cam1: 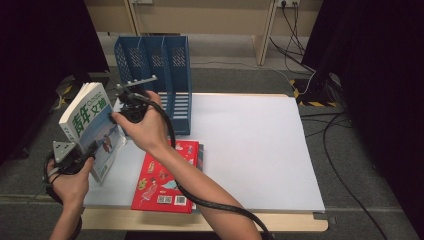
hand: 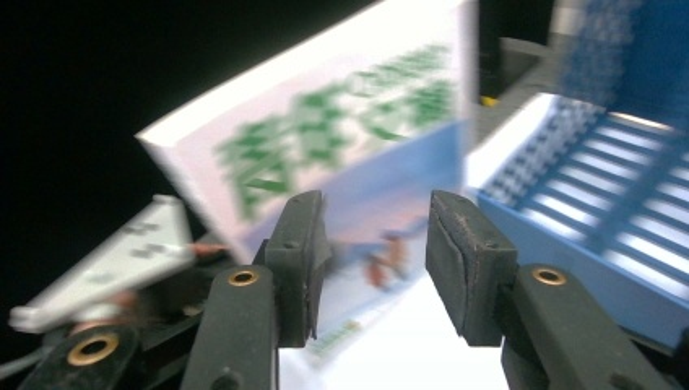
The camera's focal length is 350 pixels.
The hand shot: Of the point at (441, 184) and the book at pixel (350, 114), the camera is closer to the book at pixel (350, 114).
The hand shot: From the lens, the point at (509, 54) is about 1559 mm away.
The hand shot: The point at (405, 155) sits 240 mm from the camera.
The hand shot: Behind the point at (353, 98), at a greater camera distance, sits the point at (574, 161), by 191 mm.
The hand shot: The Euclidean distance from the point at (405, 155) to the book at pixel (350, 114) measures 56 mm.
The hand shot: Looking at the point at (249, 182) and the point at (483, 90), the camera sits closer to the point at (249, 182).
